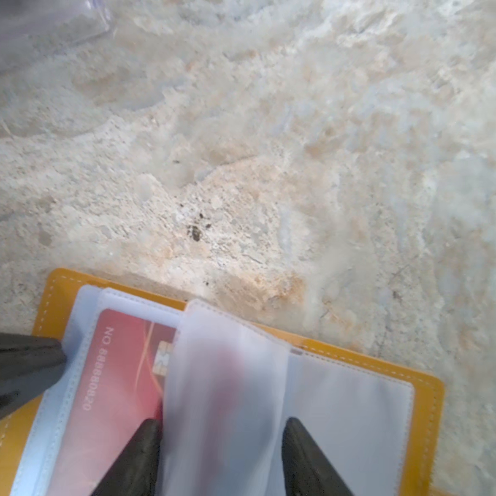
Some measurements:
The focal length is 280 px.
What direction should the gripper shift laterally to get farther from the red credit card seen at (x=119, y=381)?
Answer: right
Horizontally in the photo, is the path from the open mustard card holder seen at (x=432, y=395) to the red credit card seen at (x=119, y=381) to the right or to the left?
Answer: left
Moving forward 30 mm, would the gripper's fingertips go farther than the red credit card seen at (x=119, y=381)? Return a boolean.
Answer: True
